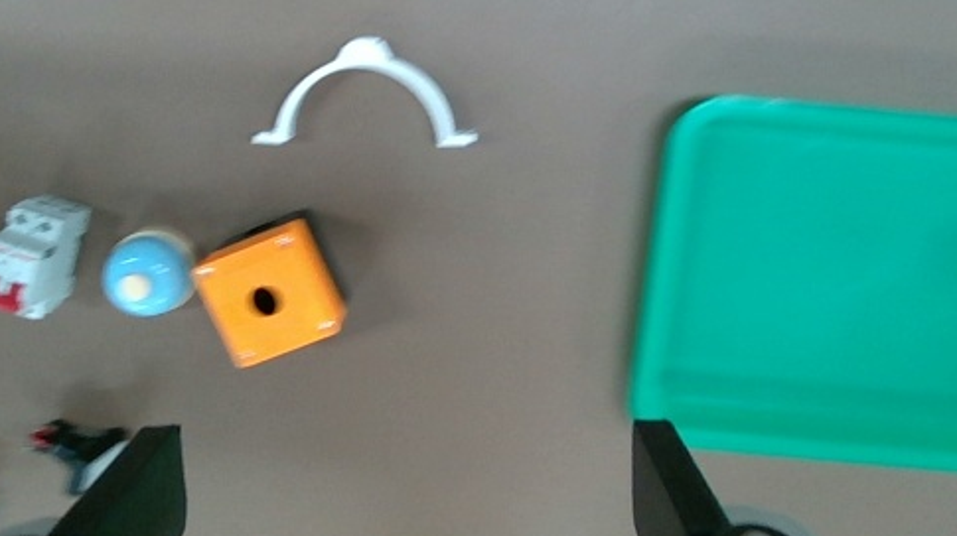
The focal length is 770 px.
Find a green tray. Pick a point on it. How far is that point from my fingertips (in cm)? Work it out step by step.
Where the fingertips would meet: pixel (408, 436), depth ≈ 16.4 cm
Green tray: pixel (863, 292), depth ≈ 56.6 cm
Ahead = object depth − fingertip depth = 56.6 − 16.4 = 40.2 cm
Right of the fingertips ≈ 31.2 cm
Down from the fingertips ≈ 4.0 cm
Total distance = √(ahead² + right² + down²) = √(40.2² + 31.2² + 4.0²) = 51.0 cm
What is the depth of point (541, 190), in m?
0.56
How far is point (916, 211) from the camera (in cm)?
55.2
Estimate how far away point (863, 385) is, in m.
0.58
